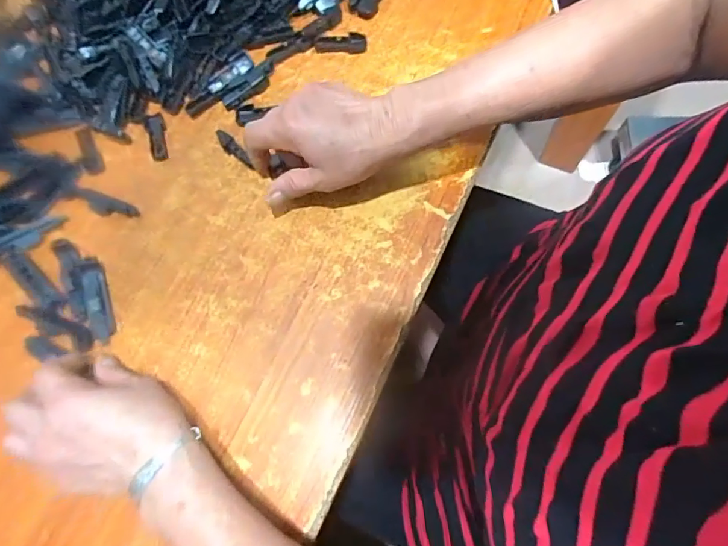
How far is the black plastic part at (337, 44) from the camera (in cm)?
46.2
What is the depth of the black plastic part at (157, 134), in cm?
45.0
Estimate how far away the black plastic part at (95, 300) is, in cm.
39.6
